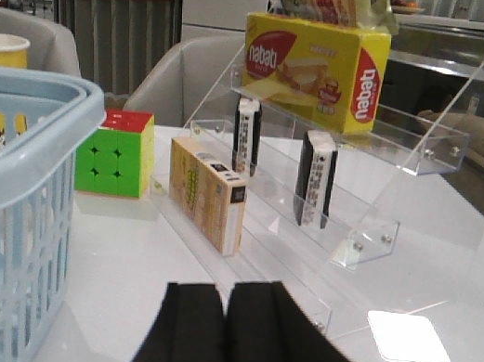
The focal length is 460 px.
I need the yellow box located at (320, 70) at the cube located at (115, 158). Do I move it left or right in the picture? left
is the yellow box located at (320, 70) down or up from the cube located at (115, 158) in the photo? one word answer up
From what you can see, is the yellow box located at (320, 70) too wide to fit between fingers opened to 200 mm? no
